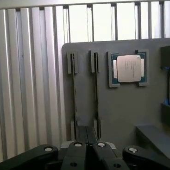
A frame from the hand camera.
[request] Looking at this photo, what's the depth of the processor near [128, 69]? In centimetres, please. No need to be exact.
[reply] 29
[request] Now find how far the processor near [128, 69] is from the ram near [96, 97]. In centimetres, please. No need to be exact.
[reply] 7
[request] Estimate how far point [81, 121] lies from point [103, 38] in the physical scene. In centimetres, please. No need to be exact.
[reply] 14
